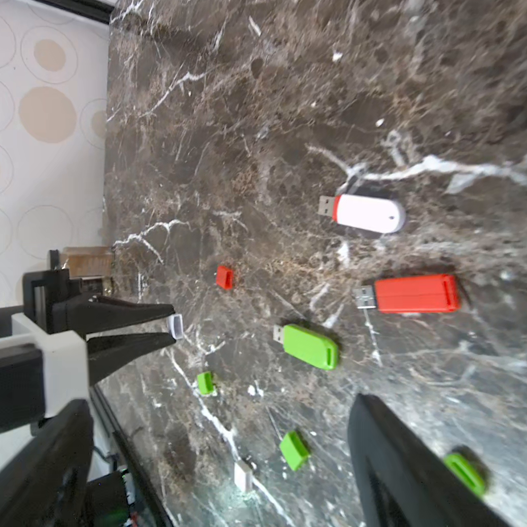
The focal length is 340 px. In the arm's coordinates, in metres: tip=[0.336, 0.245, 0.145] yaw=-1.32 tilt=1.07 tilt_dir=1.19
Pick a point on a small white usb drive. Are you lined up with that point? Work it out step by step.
Small white usb drive: at (378, 215)
Spot straight below the gripper: (447, 346)
Offset right in the picture ≈ -0.029 m
Offset up in the picture ≈ 0.062 m
Picture right, in the arm's axes = (cos(yaw), sin(yaw)) = (cos(-1.32), sin(-1.32)) = (0.248, -0.969)
Picture up, in the arm's axes = (-sin(yaw), cos(yaw)) = (0.969, 0.248)
Move = offset right × picture right + offset up × picture up = -0.029 × (0.248, -0.969) + 0.062 × (0.969, 0.248) = (0.053, 0.043) m
Goal = tip + move = (0.336, 0.245) + (0.053, 0.043) = (0.389, 0.288) m
Length of the move = √(0.053² + 0.043²) = 0.068 m
Lined up (within 0.02 m)? 0.068 ≥ 0.02, so no
